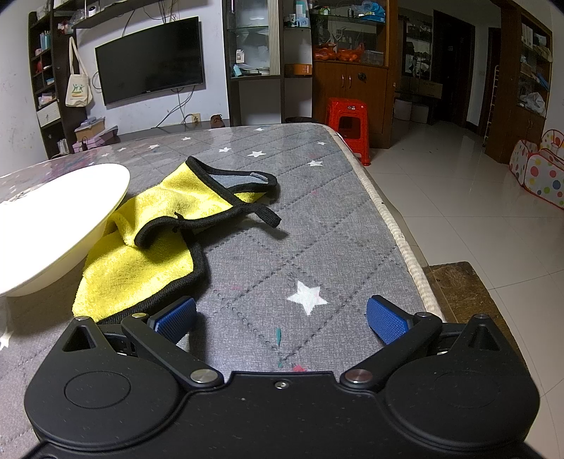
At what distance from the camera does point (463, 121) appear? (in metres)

About 3.5 m.

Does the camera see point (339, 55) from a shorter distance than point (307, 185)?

No.

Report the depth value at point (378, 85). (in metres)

About 2.0 m.

